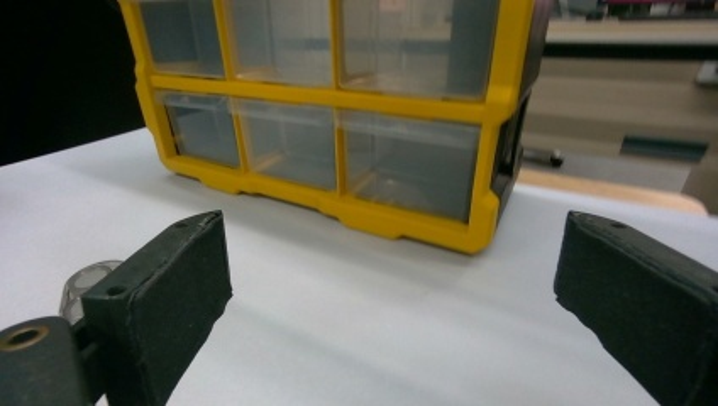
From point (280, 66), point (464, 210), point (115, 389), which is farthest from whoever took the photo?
point (280, 66)

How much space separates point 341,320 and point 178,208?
9.21 inches

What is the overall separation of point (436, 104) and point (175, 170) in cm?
33.2

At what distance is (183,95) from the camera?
0.385 m

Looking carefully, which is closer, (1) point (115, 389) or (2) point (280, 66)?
(1) point (115, 389)

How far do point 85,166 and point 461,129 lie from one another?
1.637 feet

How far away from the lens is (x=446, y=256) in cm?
29.4

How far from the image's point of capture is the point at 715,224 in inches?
12.97

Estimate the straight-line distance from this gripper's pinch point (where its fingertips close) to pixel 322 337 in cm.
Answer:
13.9

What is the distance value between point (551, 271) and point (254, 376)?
0.219 metres

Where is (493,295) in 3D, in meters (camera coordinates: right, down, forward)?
(0.093, 0.064, 0.253)

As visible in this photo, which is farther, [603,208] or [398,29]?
[603,208]

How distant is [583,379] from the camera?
195 mm

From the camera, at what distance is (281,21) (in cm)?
29.2

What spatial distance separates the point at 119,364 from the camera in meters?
0.061

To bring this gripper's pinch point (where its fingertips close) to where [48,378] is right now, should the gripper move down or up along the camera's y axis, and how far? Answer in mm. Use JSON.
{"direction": "down", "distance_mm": 17}

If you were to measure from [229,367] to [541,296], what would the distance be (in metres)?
0.204

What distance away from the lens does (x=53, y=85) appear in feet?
2.901

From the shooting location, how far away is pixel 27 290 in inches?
10.56

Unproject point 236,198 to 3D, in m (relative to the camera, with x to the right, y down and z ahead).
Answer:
(-0.130, -0.004, 0.391)

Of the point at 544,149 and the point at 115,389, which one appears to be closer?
the point at 115,389

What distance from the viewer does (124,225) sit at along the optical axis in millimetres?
347

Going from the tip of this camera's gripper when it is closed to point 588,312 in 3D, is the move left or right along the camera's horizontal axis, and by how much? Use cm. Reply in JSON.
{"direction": "right", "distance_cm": 4.3}

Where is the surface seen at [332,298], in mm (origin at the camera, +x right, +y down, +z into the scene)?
(-18, 66, 254)

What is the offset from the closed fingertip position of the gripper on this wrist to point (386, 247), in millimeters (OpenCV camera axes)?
(15, 31, 193)

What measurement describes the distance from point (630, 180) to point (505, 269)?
1.949 meters

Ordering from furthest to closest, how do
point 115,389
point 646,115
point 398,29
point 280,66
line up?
point 646,115, point 280,66, point 398,29, point 115,389
